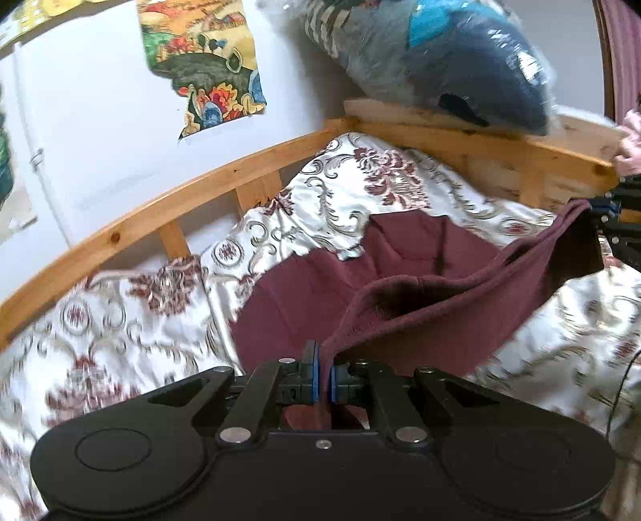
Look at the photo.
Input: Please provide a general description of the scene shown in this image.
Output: A dark maroon garment is held up by black robotic grippers above a bed with a wooden frame. The bed is covered with white fabric bearing an ornate floral and scroll pattern. Behind it are a pale wall with colourful pictures and a clear plastic bag containing dark and blue items.
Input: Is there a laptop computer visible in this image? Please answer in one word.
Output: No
Input: What is the distance between the camera and the spot at (286, 43)? Measure in m.
Output: 0.600 meters
Input: Which of the patterned bedspread located at (120, 321) and the spot at (267, 163) is at the front, depth-wise?
Output: The patterned bedspread located at (120, 321)
Input: Depth-wise, which is further back, the spot at (300, 302) or the spot at (263, 225)?
Output: The spot at (263, 225)
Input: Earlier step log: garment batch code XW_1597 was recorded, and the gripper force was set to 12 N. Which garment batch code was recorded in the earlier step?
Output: Batch code XW_1597
